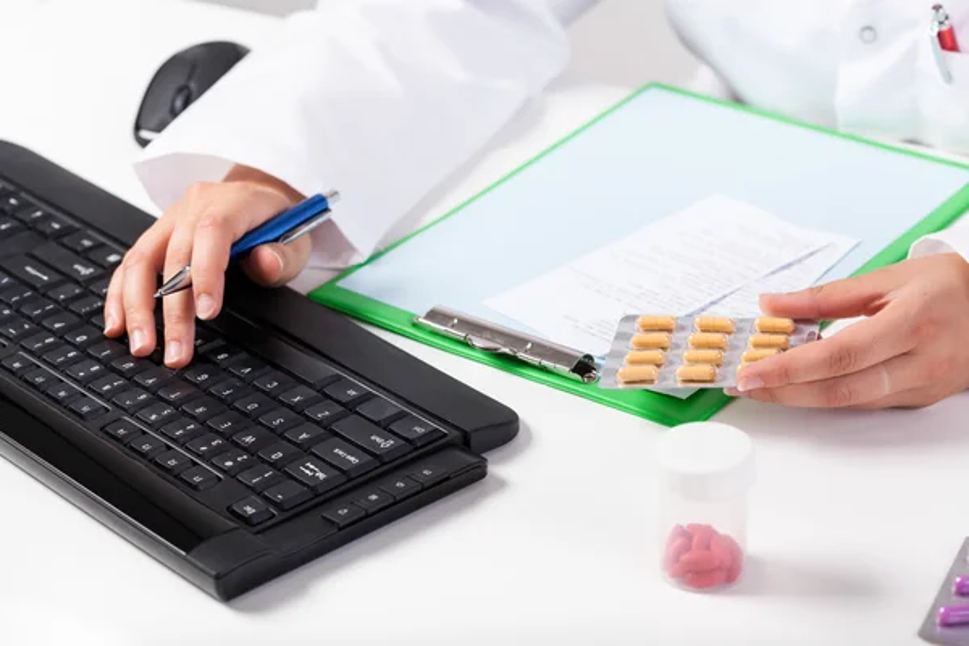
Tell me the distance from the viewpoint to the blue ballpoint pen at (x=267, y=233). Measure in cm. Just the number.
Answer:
130.7
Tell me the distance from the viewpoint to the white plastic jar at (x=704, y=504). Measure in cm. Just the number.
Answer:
104.4
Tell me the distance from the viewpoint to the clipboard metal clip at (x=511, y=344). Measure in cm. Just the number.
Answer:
122.7
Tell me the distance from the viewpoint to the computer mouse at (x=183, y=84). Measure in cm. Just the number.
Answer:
150.9
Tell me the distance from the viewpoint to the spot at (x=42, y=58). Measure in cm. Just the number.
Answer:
166.7
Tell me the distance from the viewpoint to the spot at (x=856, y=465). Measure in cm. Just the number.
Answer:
113.2
